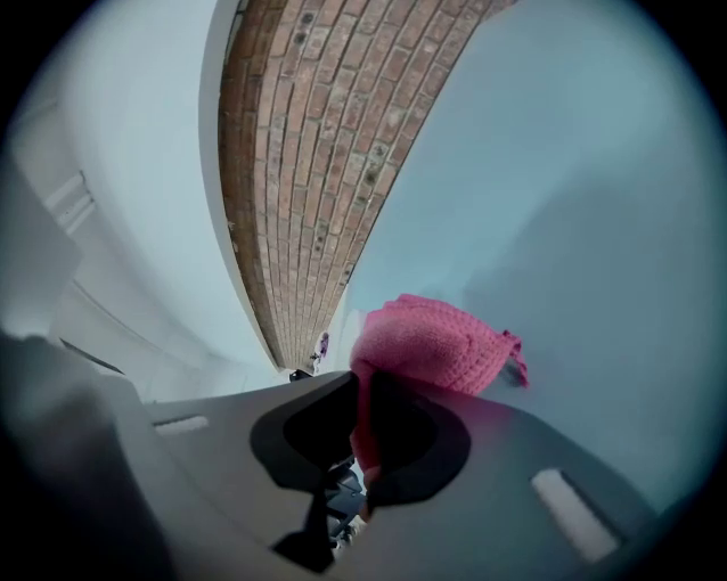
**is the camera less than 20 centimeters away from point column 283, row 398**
yep

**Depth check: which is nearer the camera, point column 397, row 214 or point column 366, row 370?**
point column 366, row 370

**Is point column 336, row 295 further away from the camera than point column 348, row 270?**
yep

